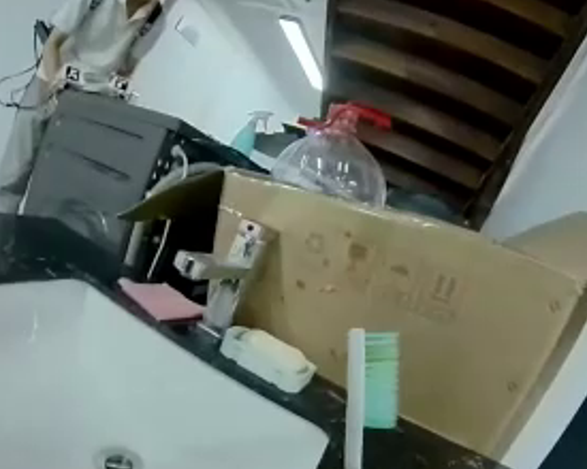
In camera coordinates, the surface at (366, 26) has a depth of 173.2cm.
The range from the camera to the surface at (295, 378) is 36.6cm.
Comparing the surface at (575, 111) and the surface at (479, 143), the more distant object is the surface at (479, 143).
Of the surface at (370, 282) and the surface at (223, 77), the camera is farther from the surface at (223, 77).
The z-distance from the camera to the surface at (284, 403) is 31.9cm.
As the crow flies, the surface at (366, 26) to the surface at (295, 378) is 196.3cm.
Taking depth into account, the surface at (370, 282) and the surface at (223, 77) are 317.6cm apart.
